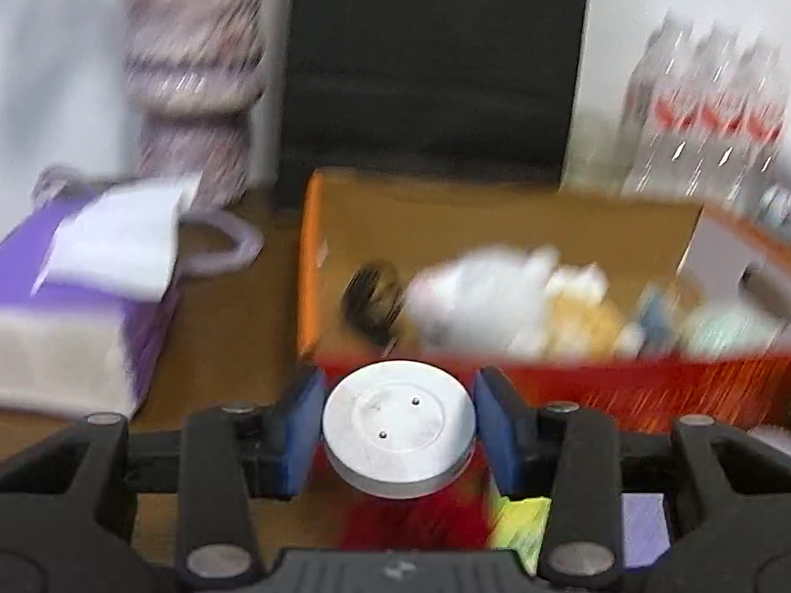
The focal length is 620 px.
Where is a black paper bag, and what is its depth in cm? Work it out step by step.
Pixel: (440, 21)
Opposite edges: (286, 27), (580, 62)
Size in pixels = sqrt((580 - 286)**2 + (62 - 27)**2) = 296 px
Physical size ~ 25.4 cm
Depth = focal length * physical size / size in pixels = 620 * 25.4 / 296 = 53.2 cm
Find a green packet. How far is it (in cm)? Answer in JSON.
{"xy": [518, 522], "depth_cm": 22.6}
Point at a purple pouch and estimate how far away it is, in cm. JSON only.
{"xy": [643, 526], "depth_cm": 21.7}
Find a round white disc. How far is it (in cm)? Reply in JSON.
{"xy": [398, 431], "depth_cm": 13.2}
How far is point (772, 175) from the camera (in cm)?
65.8
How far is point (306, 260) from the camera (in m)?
0.309
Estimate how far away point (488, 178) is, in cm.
55.4
